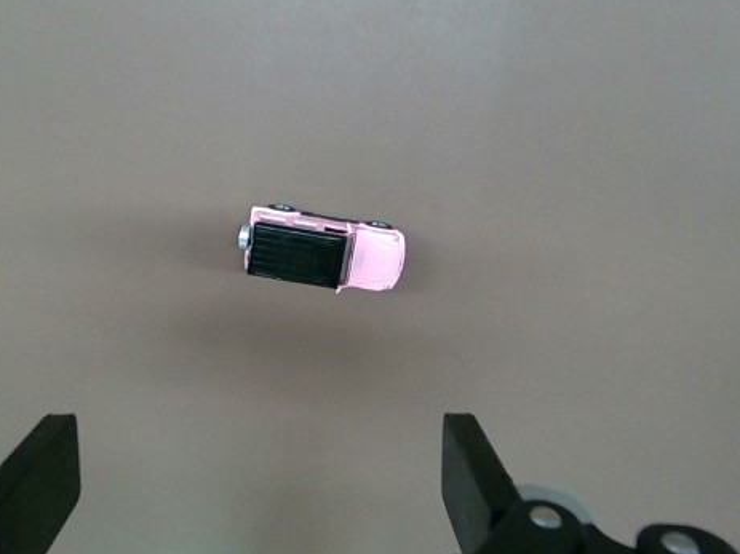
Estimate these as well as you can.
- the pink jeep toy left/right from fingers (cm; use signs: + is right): 0.8
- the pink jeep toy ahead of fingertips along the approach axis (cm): 30.0
